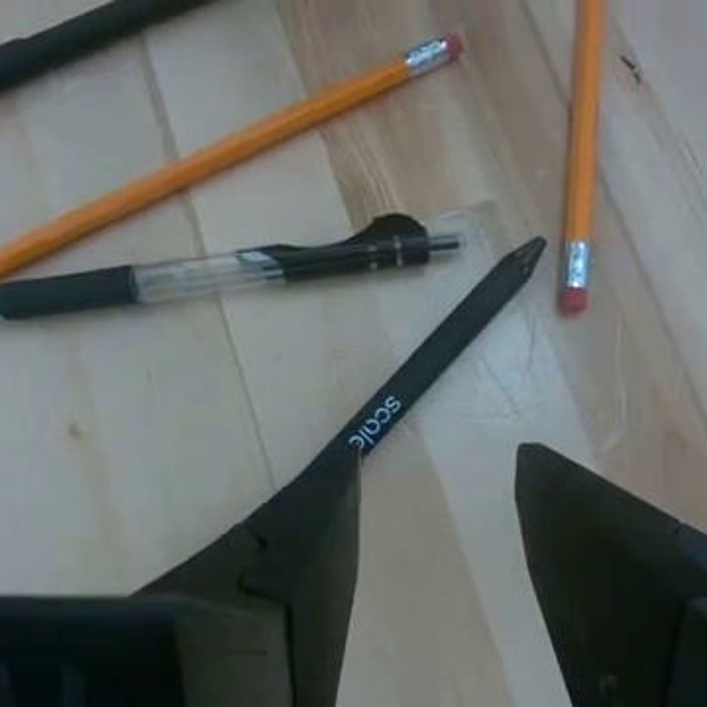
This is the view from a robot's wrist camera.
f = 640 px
Relative to the orange pencil @ <48, 238>, the gripper is on the right.
In the image, the orange pencil @ <48, 238> is, relative to the black pen @ <391, 244>, on the left.
If the robot picked up the black grip @ <99, 287>, it would carry it to the black pen @ <391, 244> by moving it to the right in the frame.
